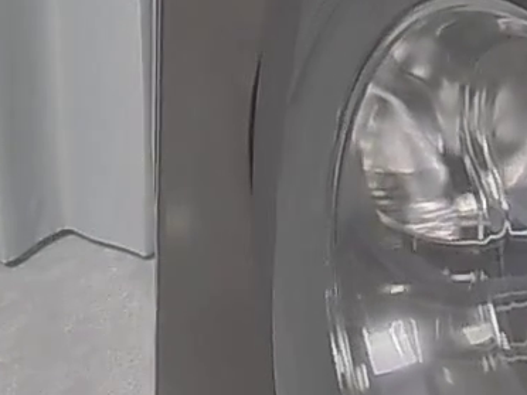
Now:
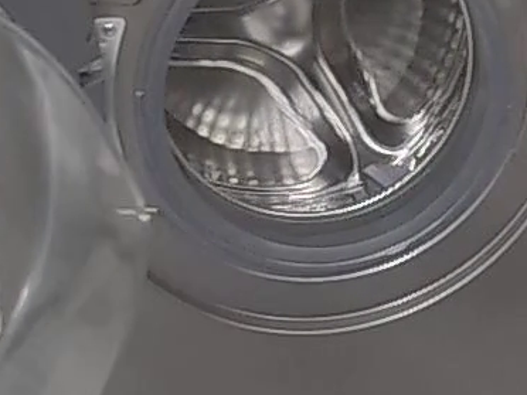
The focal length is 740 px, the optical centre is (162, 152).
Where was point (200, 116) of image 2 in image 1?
[383, 137]
